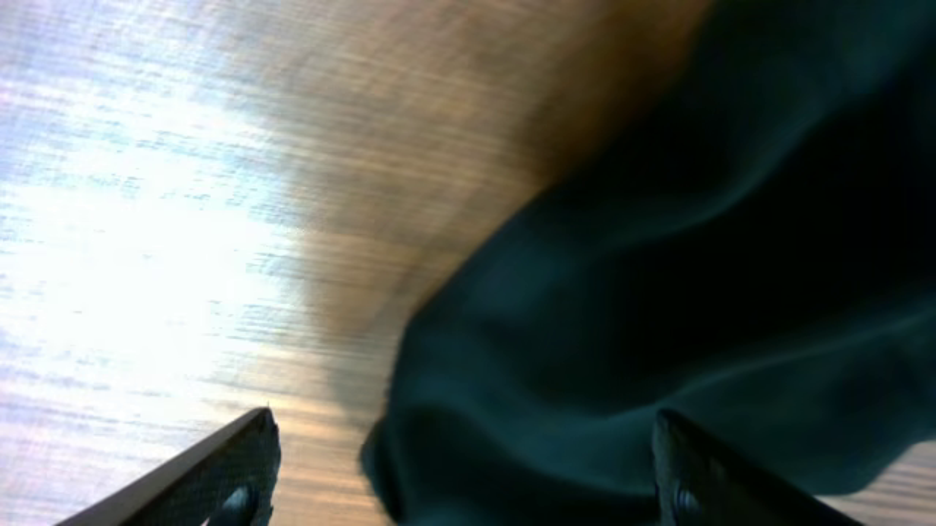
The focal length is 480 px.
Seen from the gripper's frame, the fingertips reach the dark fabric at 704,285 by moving 5.0 cm to the right, 2.4 cm up and 1.6 cm forward.
